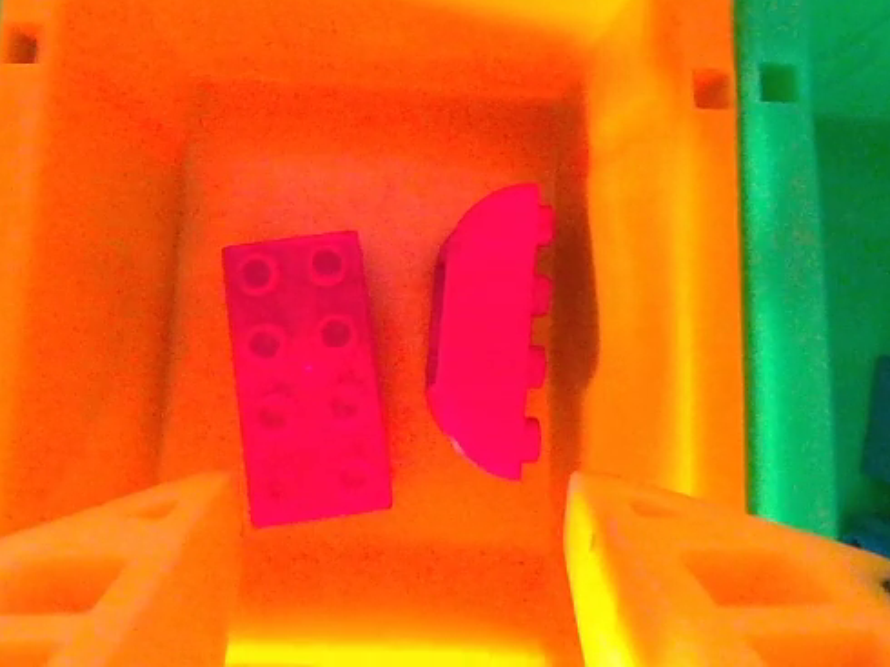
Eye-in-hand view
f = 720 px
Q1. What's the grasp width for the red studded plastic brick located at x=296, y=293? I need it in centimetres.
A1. 3.1

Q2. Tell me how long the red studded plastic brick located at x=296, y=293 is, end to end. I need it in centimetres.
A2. 6.2

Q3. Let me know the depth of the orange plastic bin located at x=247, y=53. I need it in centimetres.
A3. 17.0

